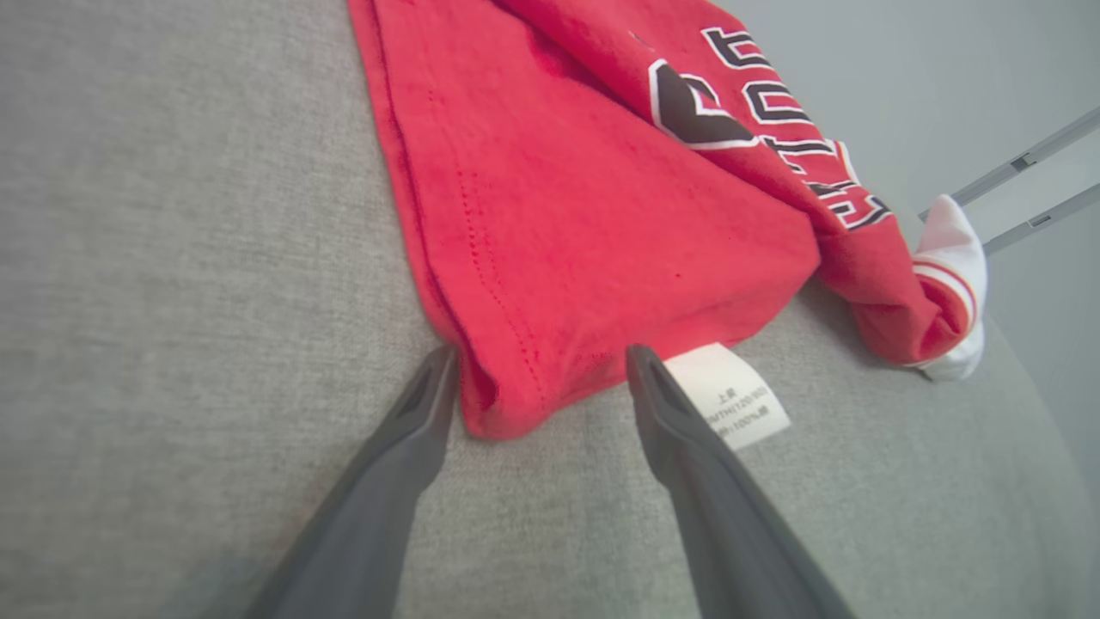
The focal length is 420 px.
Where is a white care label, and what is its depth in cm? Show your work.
Location: (731, 395)
Endpoints: (696, 349), (763, 438)
Size in the image = √((763 - 696)² + (438 - 349)²) = 111 px
True size ≈ 3.1 cm
Depth = focal length · true size / size in the image = 420 · 3.1 / 111 = 11.7 cm
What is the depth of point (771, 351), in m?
0.154
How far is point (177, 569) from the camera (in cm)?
6.0
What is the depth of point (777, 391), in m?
0.147
